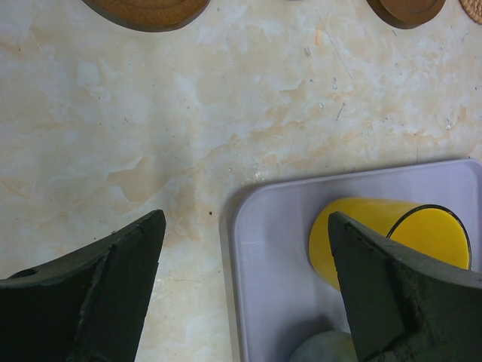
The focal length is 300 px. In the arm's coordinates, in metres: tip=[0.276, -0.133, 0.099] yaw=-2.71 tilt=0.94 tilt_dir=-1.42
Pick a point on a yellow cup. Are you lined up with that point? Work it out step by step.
Yellow cup: at (429, 229)
Spot straight below the gripper: (209, 208)
Error right in the image ≈ 0.156 m
Error up in the image ≈ -0.018 m
Image right, in the arm's axes = (cos(yaw), sin(yaw)) = (cos(-2.71), sin(-2.71)) = (-0.908, -0.418)
Image up, in the arm's axes = (-sin(yaw), cos(yaw)) = (0.418, -0.908)
Move = error right × image right + error up × image up = 0.156 × (-0.908, -0.418) + (-0.018) × (0.418, -0.908) = (-0.149, -0.049) m
New position = tip + move = (0.276, -0.133) + (-0.149, -0.049) = (0.127, -0.182) m
Length of the move = √((-0.149)² + (-0.049)²) = 0.157 m
Lined up (within 0.02 m)? 0.157 ≥ 0.02, so no
